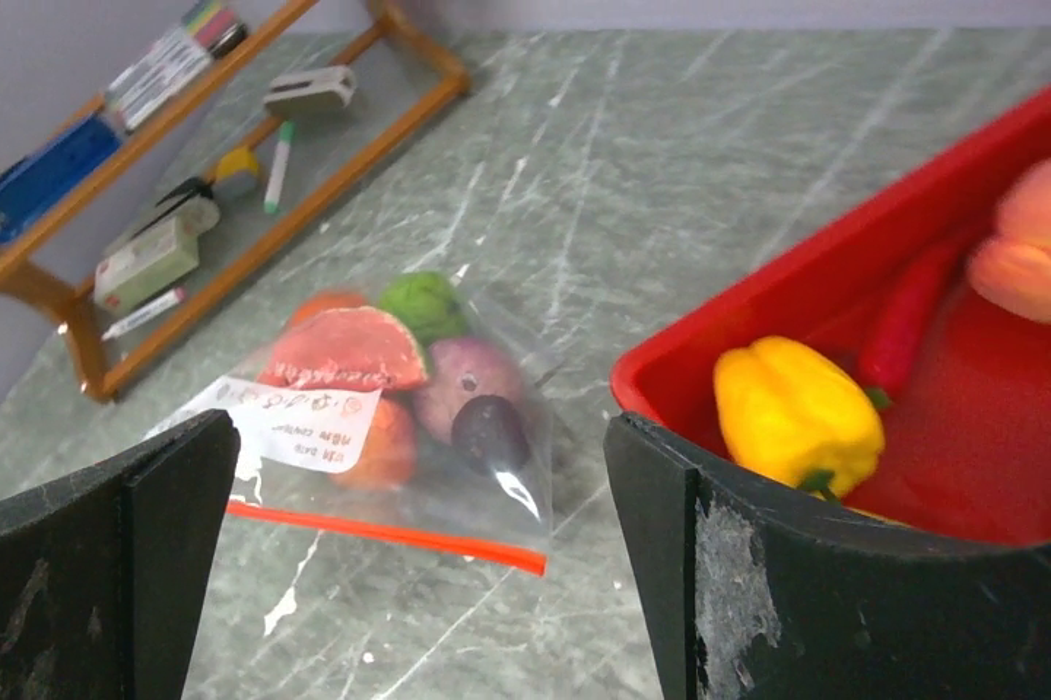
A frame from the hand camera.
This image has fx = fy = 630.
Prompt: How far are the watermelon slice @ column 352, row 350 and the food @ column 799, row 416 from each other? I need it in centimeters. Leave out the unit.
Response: 25.4

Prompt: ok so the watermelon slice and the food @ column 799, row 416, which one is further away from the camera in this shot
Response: watermelon slice

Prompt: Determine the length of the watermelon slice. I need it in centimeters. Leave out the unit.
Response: 9.9

